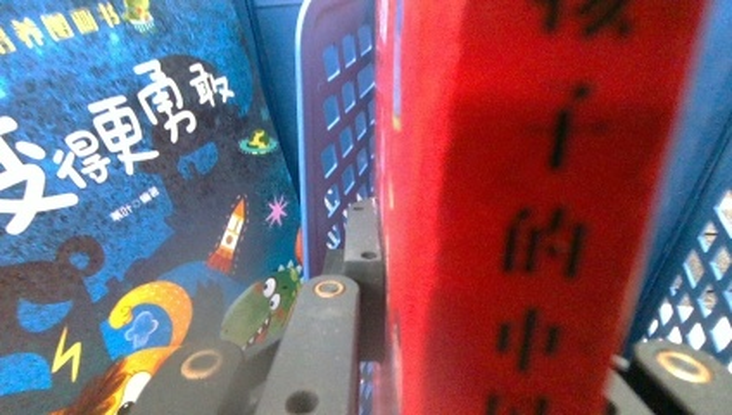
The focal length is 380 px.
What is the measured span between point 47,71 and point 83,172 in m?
0.036

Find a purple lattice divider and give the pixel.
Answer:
(340,113)

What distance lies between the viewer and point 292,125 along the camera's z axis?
23.8 centimetres

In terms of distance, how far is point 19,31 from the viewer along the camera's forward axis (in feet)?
0.398

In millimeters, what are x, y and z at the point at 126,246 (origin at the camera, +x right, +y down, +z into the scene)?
(-101, 17, 158)

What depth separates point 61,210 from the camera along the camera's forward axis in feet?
0.444

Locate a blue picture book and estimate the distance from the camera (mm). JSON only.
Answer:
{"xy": [130, 173], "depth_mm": 157}

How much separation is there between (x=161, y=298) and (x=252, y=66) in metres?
0.133

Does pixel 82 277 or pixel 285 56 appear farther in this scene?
pixel 285 56

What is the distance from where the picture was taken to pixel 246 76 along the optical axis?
210 millimetres

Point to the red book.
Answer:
(527, 217)

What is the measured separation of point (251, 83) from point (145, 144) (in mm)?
74

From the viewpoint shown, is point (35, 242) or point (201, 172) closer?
point (35, 242)

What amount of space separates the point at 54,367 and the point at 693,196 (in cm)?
29.0

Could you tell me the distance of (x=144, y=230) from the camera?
6.47 inches

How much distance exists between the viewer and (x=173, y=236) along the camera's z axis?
0.178 meters

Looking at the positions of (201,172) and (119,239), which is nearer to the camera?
(119,239)

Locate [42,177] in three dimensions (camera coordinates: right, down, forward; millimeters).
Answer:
(-112, -10, 129)

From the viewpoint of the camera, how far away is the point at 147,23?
0.520 feet

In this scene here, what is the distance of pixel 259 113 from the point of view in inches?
8.72
